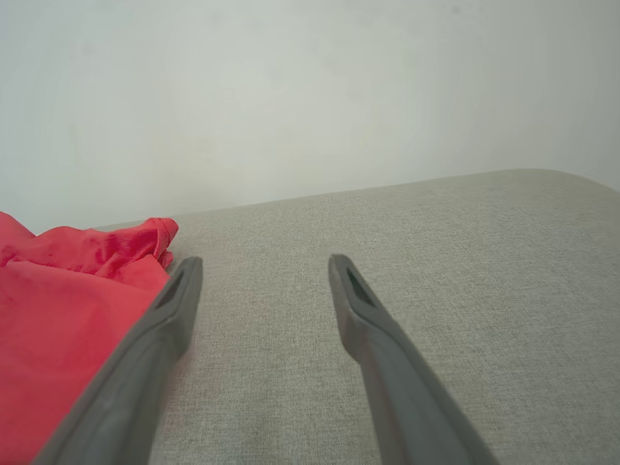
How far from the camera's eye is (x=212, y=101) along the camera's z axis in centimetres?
54.1

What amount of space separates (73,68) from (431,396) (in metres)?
0.685

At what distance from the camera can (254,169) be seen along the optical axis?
1.948 feet

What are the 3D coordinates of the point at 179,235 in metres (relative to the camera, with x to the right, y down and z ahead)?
(-0.159, 0.003, 0.376)

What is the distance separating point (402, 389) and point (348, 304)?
28 millimetres

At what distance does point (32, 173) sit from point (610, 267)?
85.3cm

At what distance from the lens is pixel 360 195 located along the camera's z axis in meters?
0.432

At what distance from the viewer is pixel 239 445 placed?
16.1cm

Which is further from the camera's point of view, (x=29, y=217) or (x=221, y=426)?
(x=29, y=217)

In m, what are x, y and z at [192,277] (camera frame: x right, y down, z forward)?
(-0.038, 0.014, 0.098)

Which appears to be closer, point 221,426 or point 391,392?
point 391,392

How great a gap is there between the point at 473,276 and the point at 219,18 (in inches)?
19.92

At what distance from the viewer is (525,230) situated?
0.308 m

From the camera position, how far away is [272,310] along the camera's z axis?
24.1 centimetres

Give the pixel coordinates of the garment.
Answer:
(12,323)

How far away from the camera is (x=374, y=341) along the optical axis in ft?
0.254

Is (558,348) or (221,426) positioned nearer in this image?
(221,426)

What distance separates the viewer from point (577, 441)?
0.501 ft
